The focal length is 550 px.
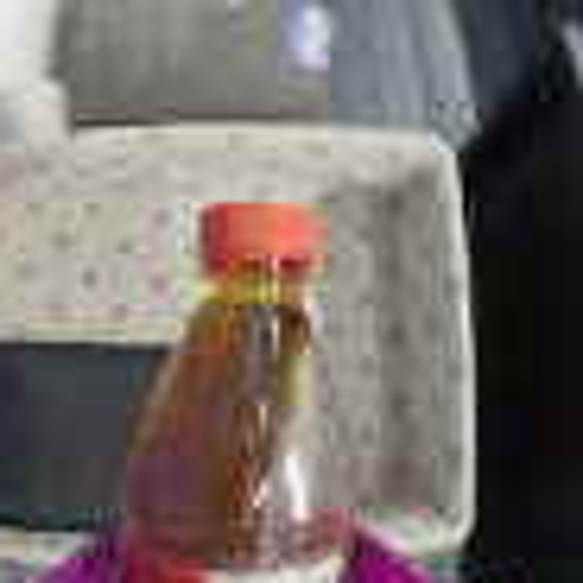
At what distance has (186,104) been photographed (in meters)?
0.365

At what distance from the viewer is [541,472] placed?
0.374 m

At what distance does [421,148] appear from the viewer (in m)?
0.330

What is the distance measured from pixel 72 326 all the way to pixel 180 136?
14.8 centimetres

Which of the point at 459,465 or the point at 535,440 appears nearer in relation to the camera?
the point at 459,465

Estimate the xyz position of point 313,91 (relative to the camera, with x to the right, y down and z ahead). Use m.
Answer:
(0.018, -0.143, 0.381)

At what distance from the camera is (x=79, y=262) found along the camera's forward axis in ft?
1.179

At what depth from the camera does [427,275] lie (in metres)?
0.348

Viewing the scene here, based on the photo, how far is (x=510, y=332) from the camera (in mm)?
446

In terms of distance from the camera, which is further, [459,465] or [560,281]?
[560,281]

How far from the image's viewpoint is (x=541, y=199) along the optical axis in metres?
0.389

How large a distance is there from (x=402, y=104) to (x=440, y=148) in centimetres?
32.4

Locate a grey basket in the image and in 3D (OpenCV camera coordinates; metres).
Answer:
(104,237), at (-0.128, -0.038, 0.365)

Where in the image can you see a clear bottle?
[237,453]

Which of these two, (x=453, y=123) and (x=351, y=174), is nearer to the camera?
(x=351, y=174)

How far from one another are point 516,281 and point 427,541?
0.765 feet

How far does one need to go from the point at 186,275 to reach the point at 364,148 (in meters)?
0.144

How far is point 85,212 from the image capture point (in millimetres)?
365

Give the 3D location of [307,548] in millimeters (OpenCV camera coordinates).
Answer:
(4, 49, 99)
